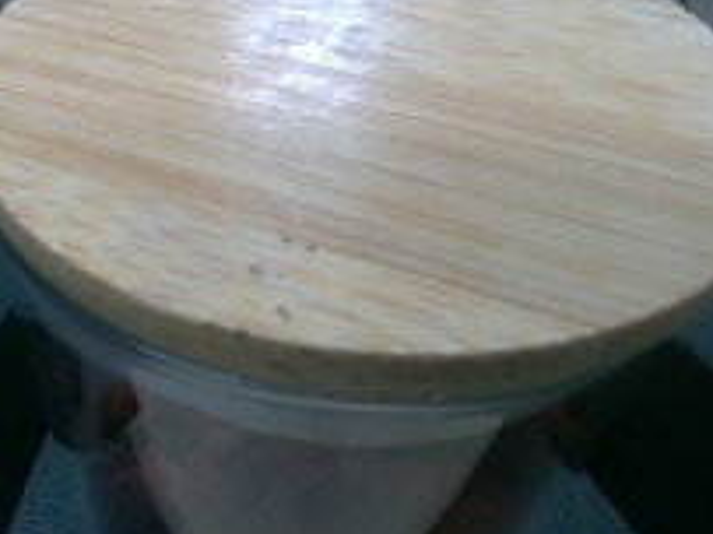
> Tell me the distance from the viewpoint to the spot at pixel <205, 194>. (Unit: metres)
0.060 metres
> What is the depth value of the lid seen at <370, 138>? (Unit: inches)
2.7 inches
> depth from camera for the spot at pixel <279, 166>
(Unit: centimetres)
6.3 centimetres
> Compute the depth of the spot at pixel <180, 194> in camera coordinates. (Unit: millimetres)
60 millimetres
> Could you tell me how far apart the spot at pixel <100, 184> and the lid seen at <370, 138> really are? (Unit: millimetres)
24 millimetres
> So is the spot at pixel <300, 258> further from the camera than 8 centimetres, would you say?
No
